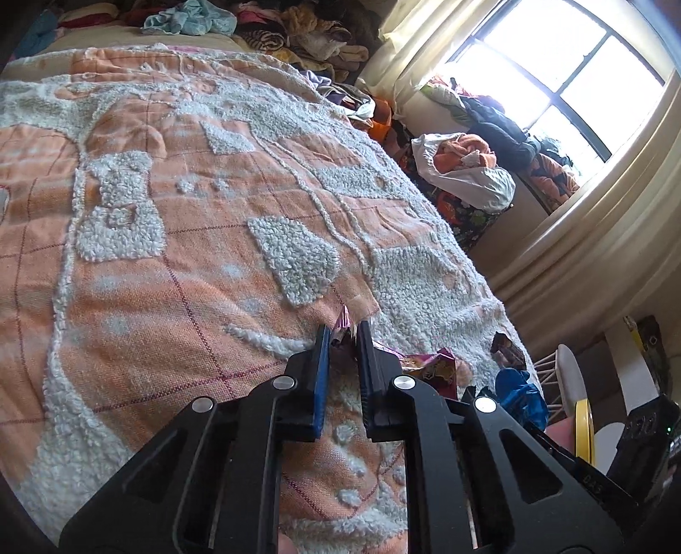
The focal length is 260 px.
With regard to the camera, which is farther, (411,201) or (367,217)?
(411,201)

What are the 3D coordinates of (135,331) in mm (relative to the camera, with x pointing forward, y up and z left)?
(73, -22, 75)

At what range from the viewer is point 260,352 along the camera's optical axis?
0.099m

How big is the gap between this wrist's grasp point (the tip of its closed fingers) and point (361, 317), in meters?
0.021

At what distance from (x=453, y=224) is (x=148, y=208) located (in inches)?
40.39

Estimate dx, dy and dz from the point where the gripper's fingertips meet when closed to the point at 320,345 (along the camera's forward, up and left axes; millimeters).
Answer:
(-29, 5, 8)

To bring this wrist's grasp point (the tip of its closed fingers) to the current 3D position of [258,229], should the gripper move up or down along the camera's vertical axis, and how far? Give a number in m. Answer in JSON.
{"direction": "up", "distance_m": 0.058}

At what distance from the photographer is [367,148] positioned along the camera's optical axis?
0.319m

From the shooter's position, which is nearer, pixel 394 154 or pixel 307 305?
pixel 307 305

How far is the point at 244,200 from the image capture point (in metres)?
0.149

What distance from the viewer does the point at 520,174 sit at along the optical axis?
3.418 ft

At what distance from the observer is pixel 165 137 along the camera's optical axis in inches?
5.67

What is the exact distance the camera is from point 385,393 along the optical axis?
7.5 centimetres

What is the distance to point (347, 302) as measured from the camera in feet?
0.473

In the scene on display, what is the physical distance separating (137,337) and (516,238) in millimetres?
1425

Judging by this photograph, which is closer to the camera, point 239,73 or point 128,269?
point 128,269

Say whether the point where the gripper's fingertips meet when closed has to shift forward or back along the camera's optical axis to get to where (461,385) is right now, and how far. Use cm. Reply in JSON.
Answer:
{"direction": "forward", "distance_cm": 3.1}

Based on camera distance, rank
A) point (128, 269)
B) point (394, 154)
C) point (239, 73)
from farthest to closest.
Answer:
point (394, 154) → point (239, 73) → point (128, 269)

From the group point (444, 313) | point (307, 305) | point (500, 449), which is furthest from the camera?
point (444, 313)

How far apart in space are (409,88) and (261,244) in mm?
1564

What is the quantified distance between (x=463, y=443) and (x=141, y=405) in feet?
0.349

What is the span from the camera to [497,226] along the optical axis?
1172 mm

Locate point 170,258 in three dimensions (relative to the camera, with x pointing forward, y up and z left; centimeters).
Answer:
(10.0, 0.6, 7.6)

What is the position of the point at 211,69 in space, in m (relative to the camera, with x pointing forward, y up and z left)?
(0.275, 0.310, 0.197)

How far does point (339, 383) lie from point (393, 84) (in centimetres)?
158.6

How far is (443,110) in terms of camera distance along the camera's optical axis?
4.043ft

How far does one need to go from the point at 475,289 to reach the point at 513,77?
88.80 inches
